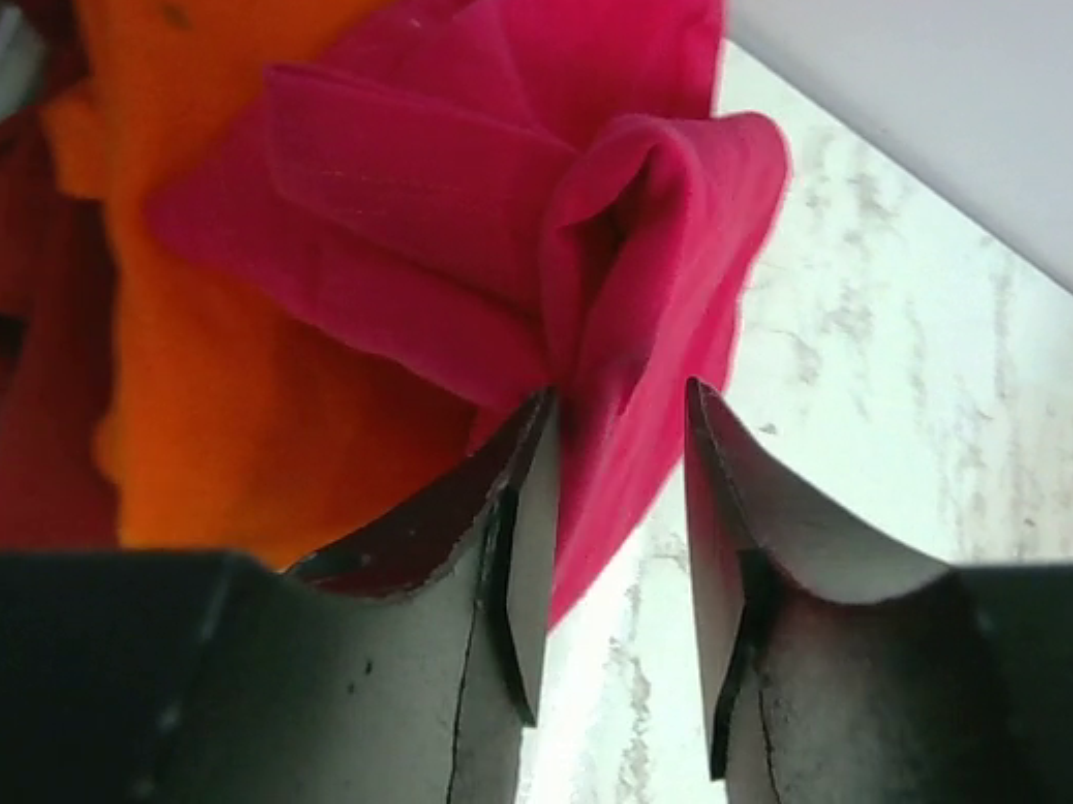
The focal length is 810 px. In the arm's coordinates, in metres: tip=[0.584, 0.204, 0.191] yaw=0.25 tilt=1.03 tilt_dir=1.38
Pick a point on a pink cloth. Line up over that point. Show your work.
Pink cloth: at (497, 193)
Going straight down, the gripper lands at: (609, 410)
Gap right in the picture ≈ -0.005 m
Gap up in the picture ≈ 0.046 m
Picture right, in the arm's axes = (cos(yaw), sin(yaw)) = (cos(0.25), sin(0.25)) = (0.969, 0.247)
Picture up, in the arm's axes = (-sin(yaw), cos(yaw)) = (-0.247, 0.969)
Move = gap right × picture right + gap up × picture up = -0.005 × (0.969, 0.247) + 0.046 × (-0.247, 0.969) = (-0.016, 0.043) m
Target = tip + move = (0.584, 0.204) + (-0.016, 0.043) = (0.568, 0.247) m
Distance to move = √((-0.016)² + 0.043²) = 0.046 m
Lined up before moving (within 0.02 m)? 0.046 ≥ 0.02, so no
